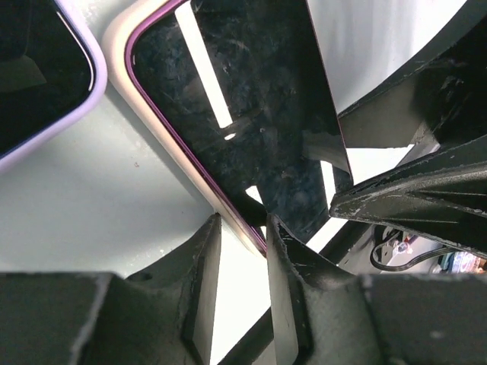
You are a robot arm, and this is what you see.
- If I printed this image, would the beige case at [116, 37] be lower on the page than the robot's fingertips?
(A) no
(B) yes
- (A) no
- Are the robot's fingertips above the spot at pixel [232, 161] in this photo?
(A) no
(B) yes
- (A) no
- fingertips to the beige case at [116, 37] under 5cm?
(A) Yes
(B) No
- (B) No
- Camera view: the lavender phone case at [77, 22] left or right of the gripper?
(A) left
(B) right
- (A) left
